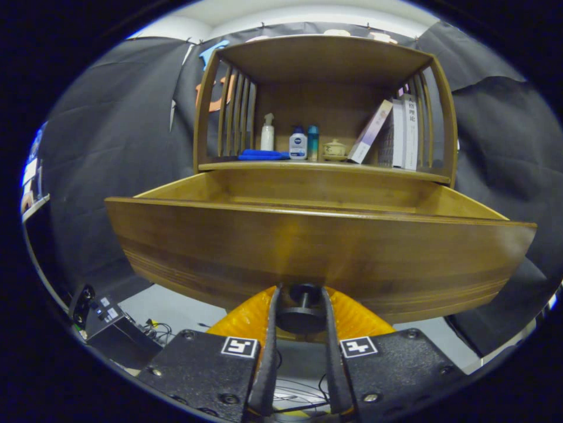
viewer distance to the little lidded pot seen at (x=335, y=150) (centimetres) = 54.7
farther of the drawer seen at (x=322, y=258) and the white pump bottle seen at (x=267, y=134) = white pump bottle
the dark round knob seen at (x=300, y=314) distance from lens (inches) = 4.1
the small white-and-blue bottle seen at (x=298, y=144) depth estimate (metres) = 0.599
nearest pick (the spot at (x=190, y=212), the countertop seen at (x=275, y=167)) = spot at (x=190, y=212)
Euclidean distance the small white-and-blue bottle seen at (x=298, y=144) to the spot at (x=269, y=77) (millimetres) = 334
